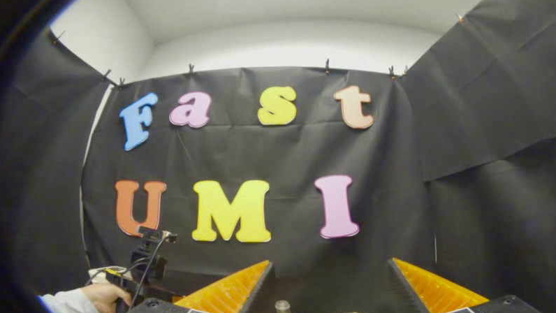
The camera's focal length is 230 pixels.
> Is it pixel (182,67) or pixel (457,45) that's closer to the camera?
Pixel (457,45)
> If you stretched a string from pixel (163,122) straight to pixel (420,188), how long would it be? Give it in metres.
Roughly 1.293 metres
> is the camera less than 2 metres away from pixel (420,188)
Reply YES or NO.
YES
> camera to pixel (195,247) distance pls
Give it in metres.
Roughly 0.829 metres
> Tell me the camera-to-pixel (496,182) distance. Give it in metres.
Roughly 0.483 metres
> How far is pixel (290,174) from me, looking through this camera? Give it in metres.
Roughly 0.961 metres
